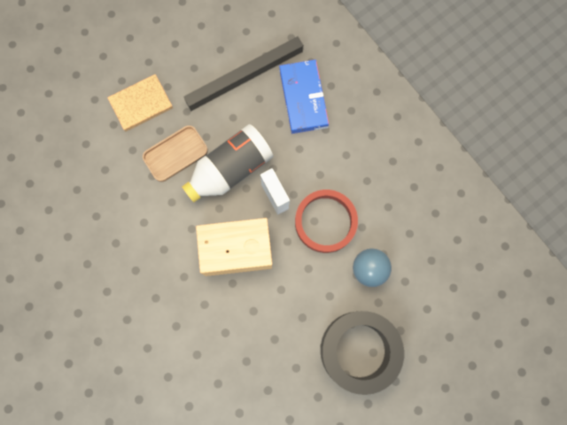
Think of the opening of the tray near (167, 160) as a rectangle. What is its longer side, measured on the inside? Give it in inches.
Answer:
3.5
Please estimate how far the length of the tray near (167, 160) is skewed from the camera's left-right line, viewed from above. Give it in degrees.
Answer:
33
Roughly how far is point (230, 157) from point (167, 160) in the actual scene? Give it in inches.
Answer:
4.7
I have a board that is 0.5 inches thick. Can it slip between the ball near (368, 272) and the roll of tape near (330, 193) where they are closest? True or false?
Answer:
true
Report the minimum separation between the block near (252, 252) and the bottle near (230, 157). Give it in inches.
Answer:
1.6
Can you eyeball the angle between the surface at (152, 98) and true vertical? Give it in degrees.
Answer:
90
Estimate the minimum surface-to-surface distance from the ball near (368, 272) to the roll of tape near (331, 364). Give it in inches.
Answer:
1.4
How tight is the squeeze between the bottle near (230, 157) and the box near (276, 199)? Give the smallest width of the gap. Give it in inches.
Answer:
0.7
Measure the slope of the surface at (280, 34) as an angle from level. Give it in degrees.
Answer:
0
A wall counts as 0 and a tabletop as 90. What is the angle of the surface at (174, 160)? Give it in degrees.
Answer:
90
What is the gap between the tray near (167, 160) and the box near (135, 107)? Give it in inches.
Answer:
1.6
